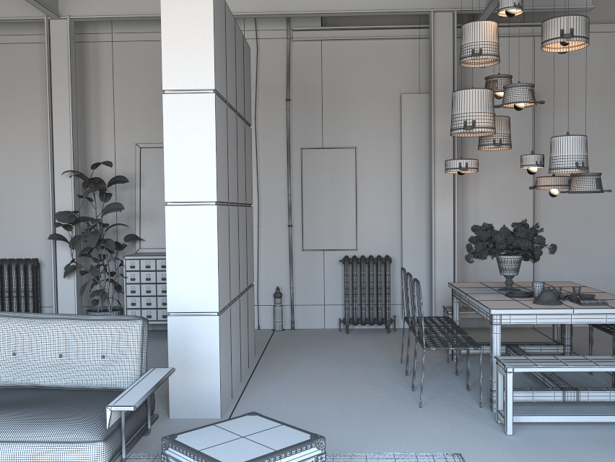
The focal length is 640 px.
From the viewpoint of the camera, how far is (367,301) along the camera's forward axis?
27.3 ft

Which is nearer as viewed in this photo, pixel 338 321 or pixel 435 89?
pixel 435 89

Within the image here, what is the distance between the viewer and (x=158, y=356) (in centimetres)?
692

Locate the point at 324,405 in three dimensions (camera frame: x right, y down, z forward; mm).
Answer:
(135, 1383, 5050)

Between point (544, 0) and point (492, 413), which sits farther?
point (544, 0)

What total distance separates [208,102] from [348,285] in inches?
152

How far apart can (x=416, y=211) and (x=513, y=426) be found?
3959 millimetres

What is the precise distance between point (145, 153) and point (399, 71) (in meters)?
3.45

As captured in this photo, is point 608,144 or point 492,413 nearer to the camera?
point 492,413

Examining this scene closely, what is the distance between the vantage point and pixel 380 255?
27.3 ft

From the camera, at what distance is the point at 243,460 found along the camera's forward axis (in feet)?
10.4

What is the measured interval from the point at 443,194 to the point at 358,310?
6.22ft

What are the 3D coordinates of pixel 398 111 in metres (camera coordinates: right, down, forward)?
(1.18, -1.53, 8.24)

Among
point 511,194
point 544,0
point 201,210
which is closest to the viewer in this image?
point 201,210

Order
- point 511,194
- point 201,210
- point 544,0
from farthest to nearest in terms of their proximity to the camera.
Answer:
point 511,194 → point 544,0 → point 201,210

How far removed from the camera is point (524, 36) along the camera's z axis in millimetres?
8104

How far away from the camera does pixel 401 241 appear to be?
8.29 meters

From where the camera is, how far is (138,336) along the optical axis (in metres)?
3.82

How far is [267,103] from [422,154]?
210cm

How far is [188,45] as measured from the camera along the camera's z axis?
471 centimetres

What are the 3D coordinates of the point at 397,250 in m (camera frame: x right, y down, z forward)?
(1.17, 0.25, 8.30)

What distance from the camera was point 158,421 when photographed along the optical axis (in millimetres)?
4748

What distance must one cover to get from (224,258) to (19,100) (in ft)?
16.5
